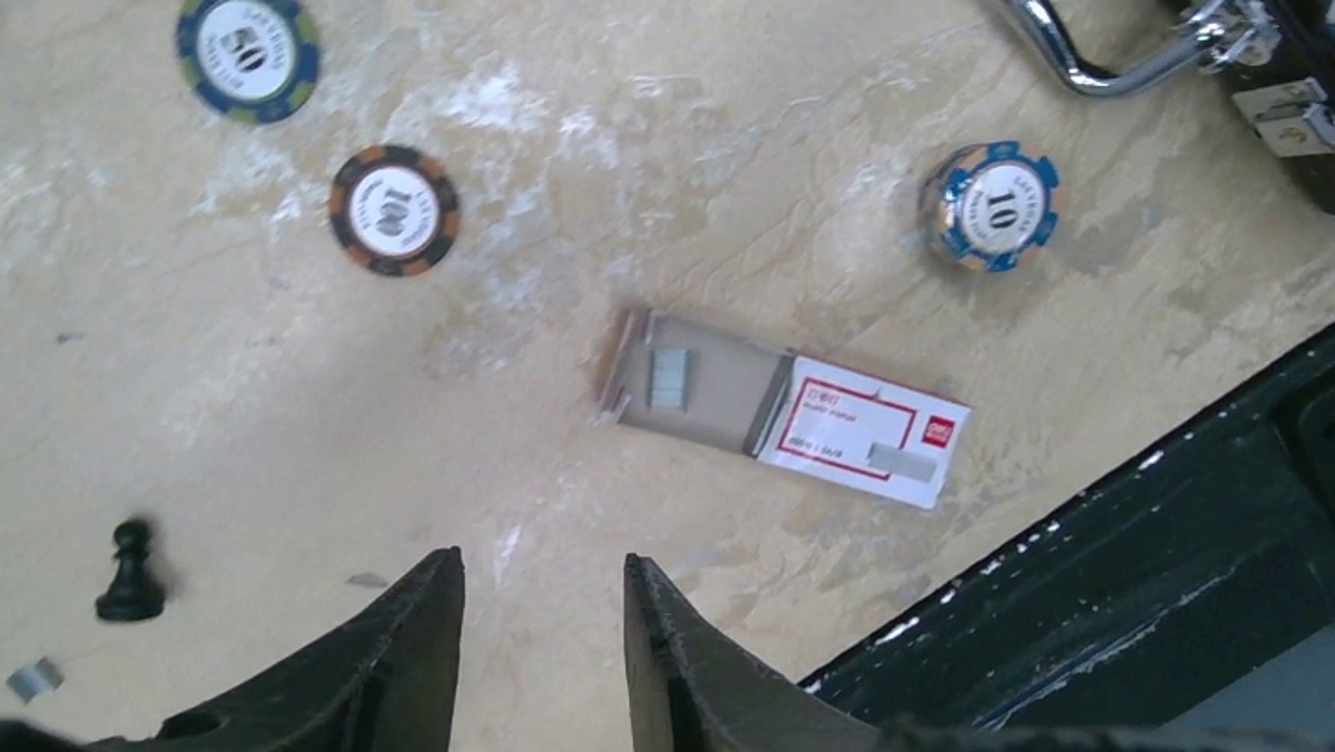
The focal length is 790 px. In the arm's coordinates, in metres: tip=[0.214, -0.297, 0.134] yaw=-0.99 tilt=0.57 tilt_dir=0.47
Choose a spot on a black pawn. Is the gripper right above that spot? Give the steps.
Black pawn: at (130, 601)
Where the gripper would land: (530, 412)
Gap right in the image ≈ -0.134 m
Gap up in the image ≈ -0.060 m
Image right, in the arm's axes = (cos(yaw), sin(yaw)) = (cos(-0.99), sin(-0.99)) = (0.549, -0.836)
Image up, in the arm's axes = (-sin(yaw), cos(yaw)) = (0.836, 0.549)
Move = gap right × image right + gap up × image up = -0.134 × (0.549, -0.836) + (-0.060) × (0.836, 0.549) = (-0.124, 0.079) m
New position = tip + move = (0.214, -0.297) + (-0.124, 0.079) = (0.090, -0.218) m
Distance to move = √((-0.124)² + 0.079²) = 0.147 m
Lined up (within 0.02 m)? 0.147 ≥ 0.02, so no
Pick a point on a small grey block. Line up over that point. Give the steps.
Small grey block: at (39, 678)
Where the gripper would land: (530, 412)
Gap right in the image ≈ -0.178 m
Gap up in the image ≈ -0.098 m
Image right, in the arm's axes = (cos(yaw), sin(yaw)) = (cos(-0.99), sin(-0.99)) = (0.549, -0.836)
Image up, in the arm's axes = (-sin(yaw), cos(yaw)) = (0.836, 0.549)
Move = gap right × image right + gap up × image up = -0.178 × (0.549, -0.836) + (-0.098) × (0.836, 0.549) = (-0.180, 0.095) m
New position = tip + move = (0.214, -0.297) + (-0.180, 0.095) = (0.034, -0.202) m
Distance to move = √((-0.180)² + 0.095²) = 0.204 m
Lined up before the move (within 0.02 m)? 0.204 ≥ 0.02, so no
